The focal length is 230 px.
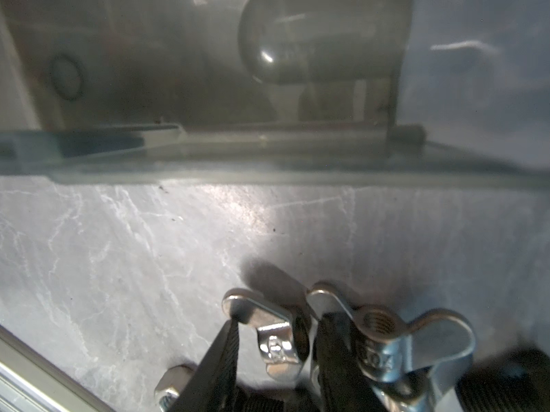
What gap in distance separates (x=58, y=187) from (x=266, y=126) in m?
0.105

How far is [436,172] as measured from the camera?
75mm

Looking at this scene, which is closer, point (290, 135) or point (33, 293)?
point (290, 135)

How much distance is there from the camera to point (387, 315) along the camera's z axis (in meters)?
0.090

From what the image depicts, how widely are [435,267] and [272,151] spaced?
7.3cm

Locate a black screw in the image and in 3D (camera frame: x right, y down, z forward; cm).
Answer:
(511, 385), at (8.6, 6.1, 8.4)

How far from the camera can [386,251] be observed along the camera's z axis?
8.7 centimetres

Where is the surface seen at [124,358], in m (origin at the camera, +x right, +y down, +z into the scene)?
(-0.090, 0.086, 0.142)

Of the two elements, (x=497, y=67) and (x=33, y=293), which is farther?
(x=33, y=293)

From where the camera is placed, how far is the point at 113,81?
0.087 m

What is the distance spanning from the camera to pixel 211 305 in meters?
0.114

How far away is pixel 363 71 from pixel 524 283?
8.8cm

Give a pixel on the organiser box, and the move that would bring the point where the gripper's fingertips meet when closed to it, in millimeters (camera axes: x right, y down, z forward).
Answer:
(176, 89), offset (-36, -88, -12)

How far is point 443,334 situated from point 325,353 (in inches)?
1.56

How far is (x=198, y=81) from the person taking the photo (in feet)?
0.265

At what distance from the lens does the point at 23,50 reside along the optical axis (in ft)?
0.295

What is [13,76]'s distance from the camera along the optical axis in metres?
0.094

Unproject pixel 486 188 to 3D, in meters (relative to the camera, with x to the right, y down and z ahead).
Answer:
(0.068, -0.005, 0.073)
